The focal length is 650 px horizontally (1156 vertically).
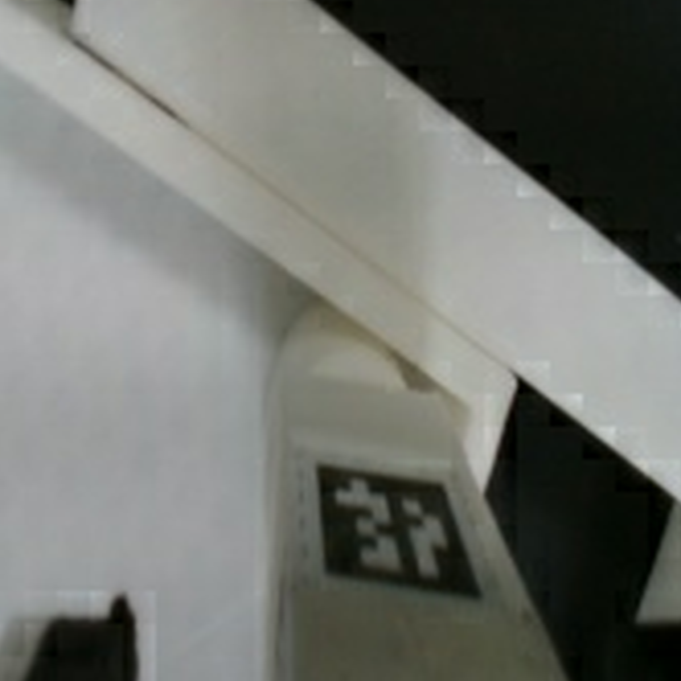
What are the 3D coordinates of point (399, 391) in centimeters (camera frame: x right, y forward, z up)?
(1.1, 12.1, -0.5)

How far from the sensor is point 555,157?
152 millimetres

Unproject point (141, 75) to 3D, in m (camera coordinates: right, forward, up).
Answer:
(-0.035, 0.114, 0.027)

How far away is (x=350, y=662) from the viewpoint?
69 millimetres

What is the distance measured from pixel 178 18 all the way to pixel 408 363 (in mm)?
58

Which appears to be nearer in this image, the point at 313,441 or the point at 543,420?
the point at 313,441

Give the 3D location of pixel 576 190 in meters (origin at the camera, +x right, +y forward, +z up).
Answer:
(0.055, 0.154, 0.020)

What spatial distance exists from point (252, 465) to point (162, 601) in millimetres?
29

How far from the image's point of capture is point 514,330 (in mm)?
127

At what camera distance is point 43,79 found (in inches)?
4.43

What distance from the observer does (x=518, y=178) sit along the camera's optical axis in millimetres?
123

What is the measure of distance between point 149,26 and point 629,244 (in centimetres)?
11.3

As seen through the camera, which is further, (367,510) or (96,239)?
(96,239)

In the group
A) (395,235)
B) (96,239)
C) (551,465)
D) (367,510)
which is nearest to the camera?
(367,510)

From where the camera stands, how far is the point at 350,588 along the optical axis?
0.256ft

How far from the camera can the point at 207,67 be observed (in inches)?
4.53

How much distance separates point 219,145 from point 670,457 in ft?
0.320

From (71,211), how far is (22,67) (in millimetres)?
31

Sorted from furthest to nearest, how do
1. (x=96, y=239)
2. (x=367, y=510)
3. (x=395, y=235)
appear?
(x=96, y=239) > (x=395, y=235) > (x=367, y=510)

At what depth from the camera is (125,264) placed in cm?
14.4

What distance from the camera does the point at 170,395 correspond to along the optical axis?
0.149m

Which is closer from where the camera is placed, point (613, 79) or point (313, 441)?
point (313, 441)

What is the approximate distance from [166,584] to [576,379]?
0.317ft
